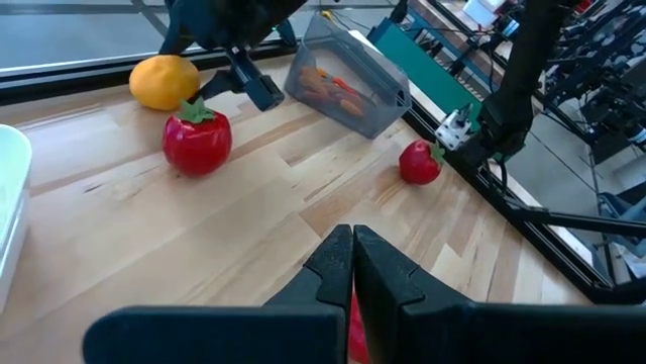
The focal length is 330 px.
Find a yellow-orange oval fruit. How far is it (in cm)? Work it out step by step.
Location: (165, 76)
Endpoints: (164, 55), (164, 110)
Apparent span = 110 - 55 = 55 px
True span ~ 5.8 cm
Depth = focal length * true span / apparent span = 330 * 5.8 / 55 = 34.8 cm
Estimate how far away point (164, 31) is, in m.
1.798
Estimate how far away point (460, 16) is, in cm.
162.2
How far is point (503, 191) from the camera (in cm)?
62.8
